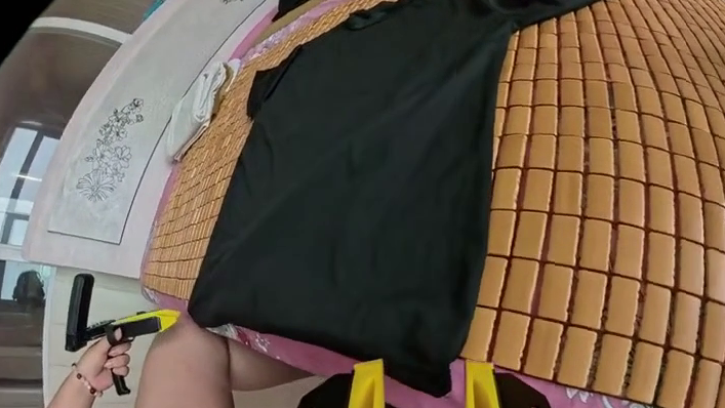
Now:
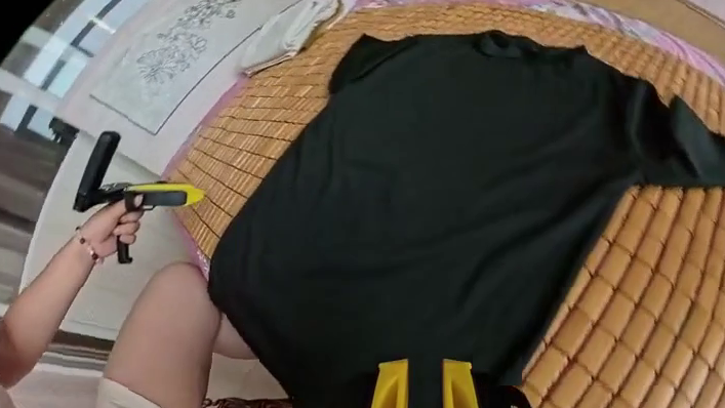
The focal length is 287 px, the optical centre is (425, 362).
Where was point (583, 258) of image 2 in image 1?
[493, 103]
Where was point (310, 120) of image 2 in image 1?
[240, 150]
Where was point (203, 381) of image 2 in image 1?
[225, 402]
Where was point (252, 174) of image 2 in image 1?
[209, 218]
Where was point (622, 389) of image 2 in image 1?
[589, 167]
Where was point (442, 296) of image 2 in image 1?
[388, 191]
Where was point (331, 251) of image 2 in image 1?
[288, 219]
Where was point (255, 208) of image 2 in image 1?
[220, 234]
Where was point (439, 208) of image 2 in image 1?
[359, 139]
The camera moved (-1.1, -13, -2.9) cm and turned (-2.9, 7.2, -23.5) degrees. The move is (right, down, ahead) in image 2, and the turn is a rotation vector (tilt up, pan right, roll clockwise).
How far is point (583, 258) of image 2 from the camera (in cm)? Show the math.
In image 1: (493, 103)
Lens distortion: too large to triangulate
Estimated depth ≈ 24.4 cm
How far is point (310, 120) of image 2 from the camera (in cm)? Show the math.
In image 1: (240, 150)
Lens distortion: too large to triangulate
Estimated depth ≈ 37.4 cm
